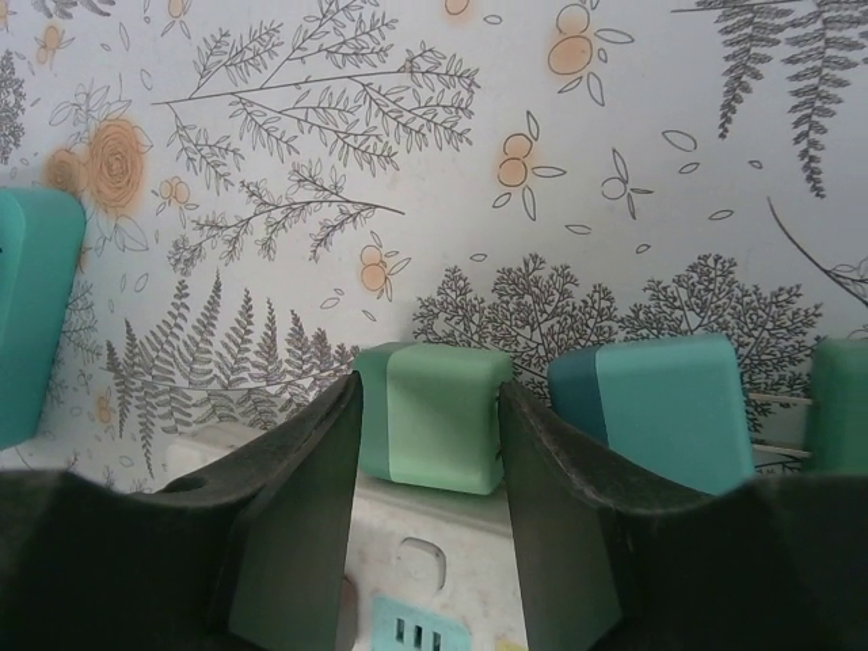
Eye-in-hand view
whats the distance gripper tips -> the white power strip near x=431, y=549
4.8 cm
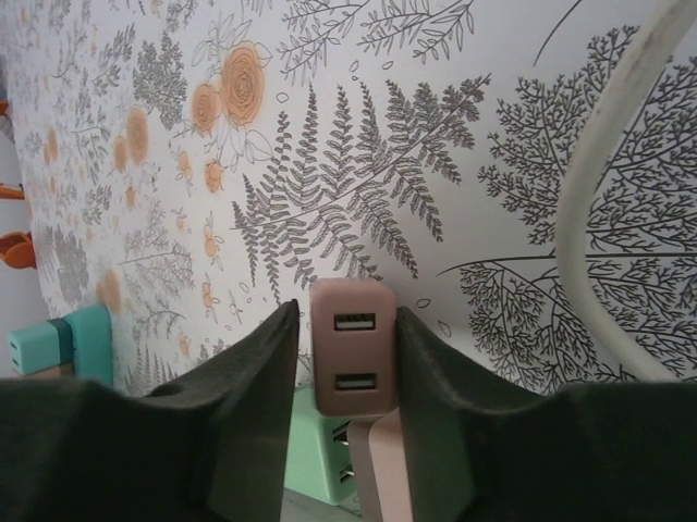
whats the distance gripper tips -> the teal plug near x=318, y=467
7.2 cm
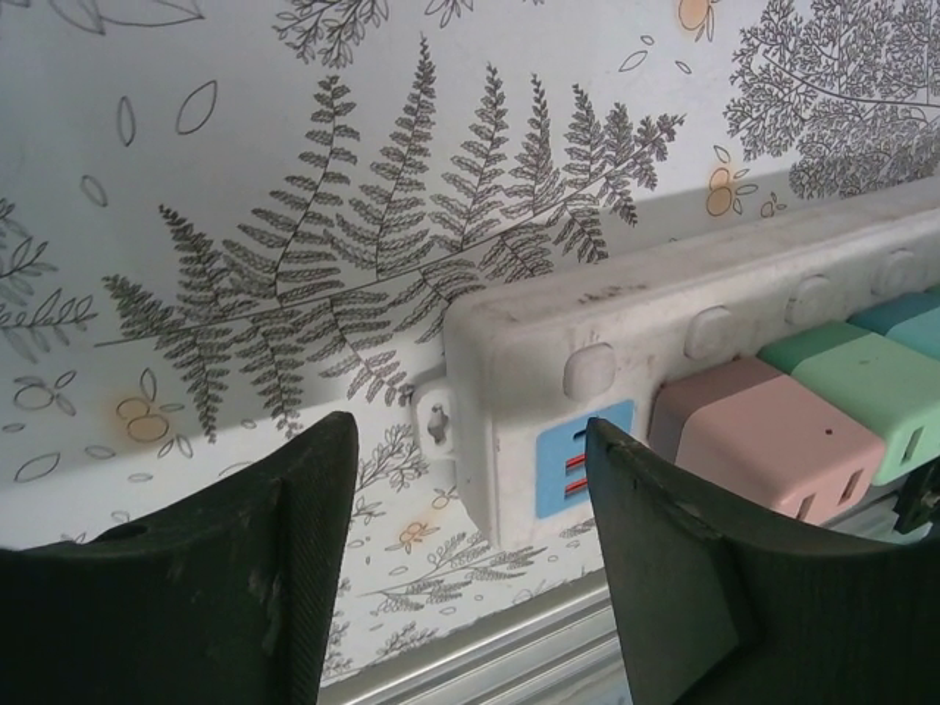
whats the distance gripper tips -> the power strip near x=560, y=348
3.1 cm
